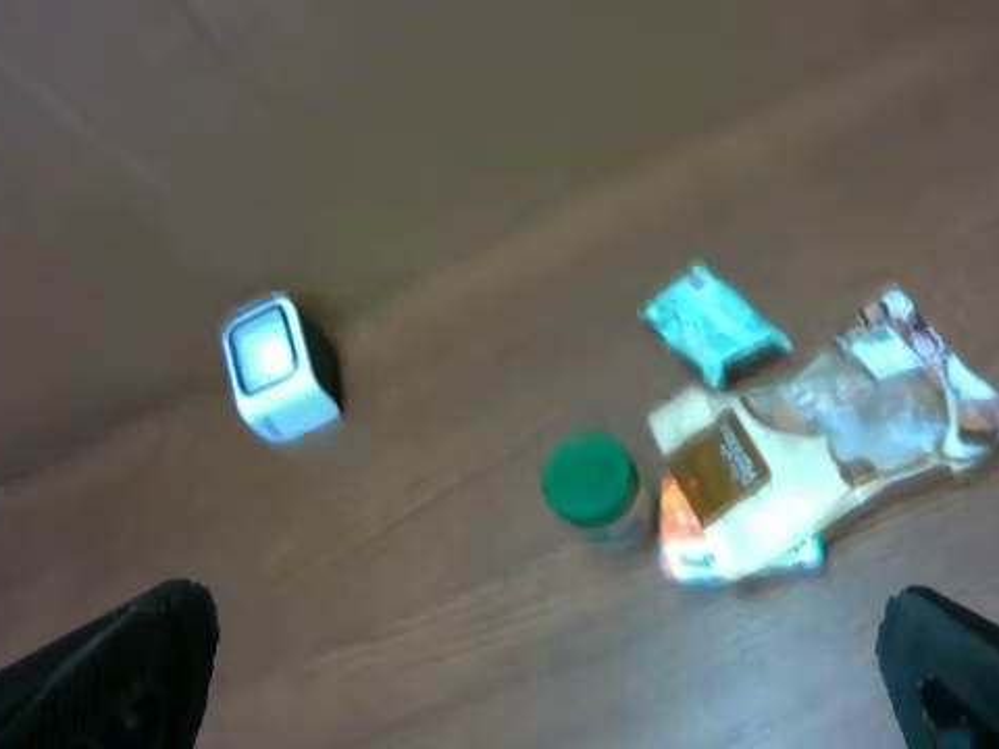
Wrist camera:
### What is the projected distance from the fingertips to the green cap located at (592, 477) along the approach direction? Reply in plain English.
The remaining forward travel before the fingers are even with the green cap located at (592, 477) is 32.5cm.

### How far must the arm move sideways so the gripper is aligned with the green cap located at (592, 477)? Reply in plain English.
The lateral shift required before the jaws line up with the green cap located at (592, 477) is 1.7cm to the right.

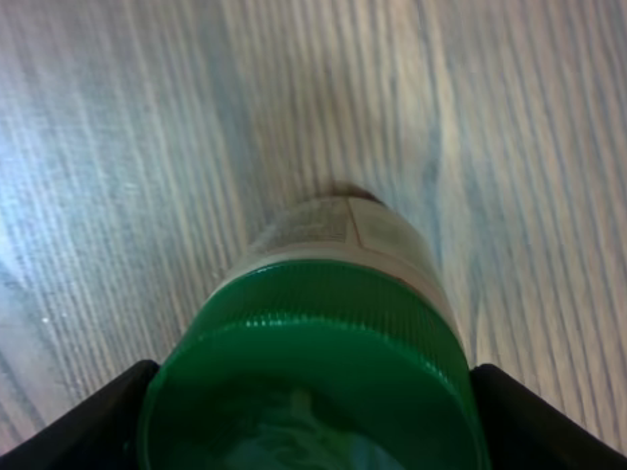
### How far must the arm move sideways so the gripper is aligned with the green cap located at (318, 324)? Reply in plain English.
The lateral shift required before the jaws line up with the green cap located at (318, 324) is 0.1cm to the left.

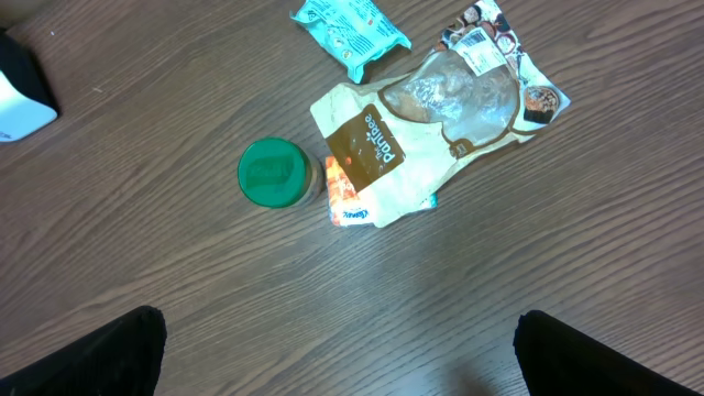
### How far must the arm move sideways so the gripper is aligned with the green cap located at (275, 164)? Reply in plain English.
The lateral shift required before the jaws line up with the green cap located at (275, 164) is 6.9cm to the left.

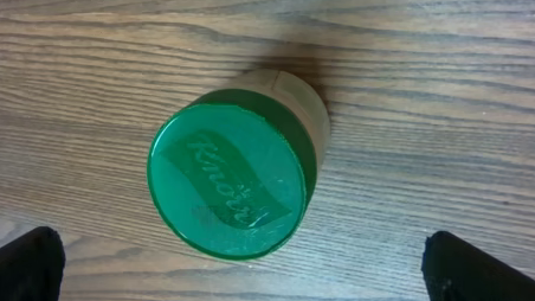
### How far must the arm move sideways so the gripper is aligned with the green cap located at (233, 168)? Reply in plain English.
The lateral shift required before the jaws line up with the green cap located at (233, 168) is 0.7cm to the left.

